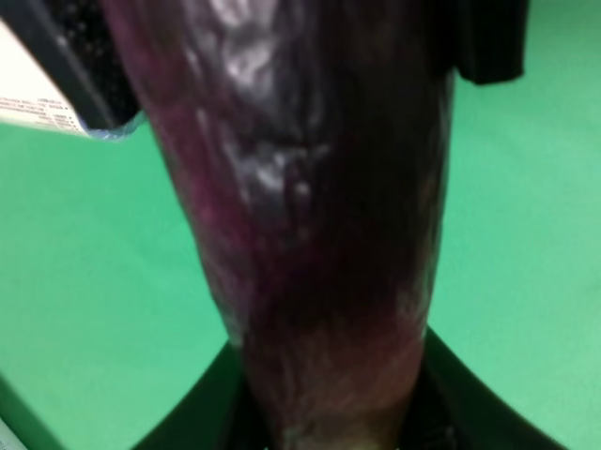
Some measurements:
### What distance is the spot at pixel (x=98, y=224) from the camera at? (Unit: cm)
30.6

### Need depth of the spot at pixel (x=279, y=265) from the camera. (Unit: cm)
6.6

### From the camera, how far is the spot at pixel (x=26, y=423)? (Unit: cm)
32.8

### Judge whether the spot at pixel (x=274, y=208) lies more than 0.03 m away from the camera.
Yep

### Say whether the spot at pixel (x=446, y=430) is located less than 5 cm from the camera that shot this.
Nope

